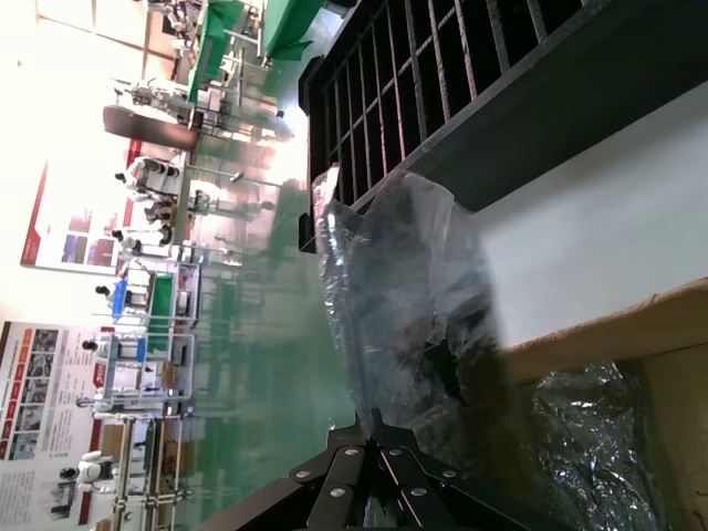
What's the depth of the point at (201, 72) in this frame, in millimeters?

4967 mm

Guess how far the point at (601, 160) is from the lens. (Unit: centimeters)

42.0 cm

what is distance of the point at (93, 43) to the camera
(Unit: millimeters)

5931 mm

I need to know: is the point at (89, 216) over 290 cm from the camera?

yep

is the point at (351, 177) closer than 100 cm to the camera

yep

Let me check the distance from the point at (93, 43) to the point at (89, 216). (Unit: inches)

93.7 in

